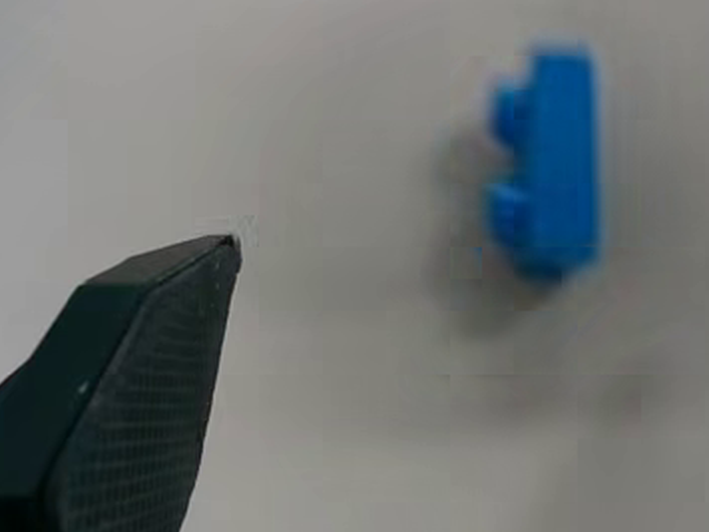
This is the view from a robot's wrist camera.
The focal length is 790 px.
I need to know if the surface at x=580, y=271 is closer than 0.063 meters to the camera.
No.
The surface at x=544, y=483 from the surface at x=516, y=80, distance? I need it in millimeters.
Roughly 66 millimeters in a straight line.
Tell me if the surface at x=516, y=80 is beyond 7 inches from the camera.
No.
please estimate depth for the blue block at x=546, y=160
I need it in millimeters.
Approximately 115 millimeters.
